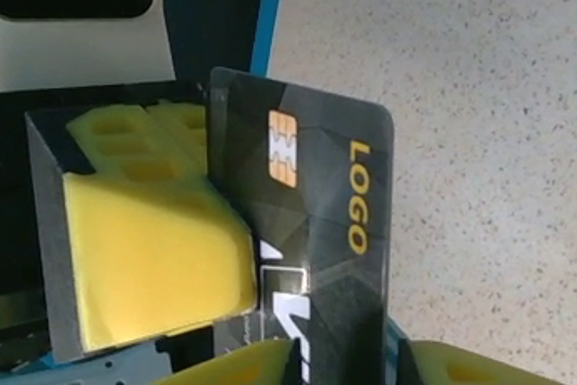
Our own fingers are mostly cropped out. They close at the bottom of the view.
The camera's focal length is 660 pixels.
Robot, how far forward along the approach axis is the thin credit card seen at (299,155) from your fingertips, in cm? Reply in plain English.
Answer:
For the fingertips to be even with the thin credit card seen at (299,155), the arm must advance 2.0 centimeters.
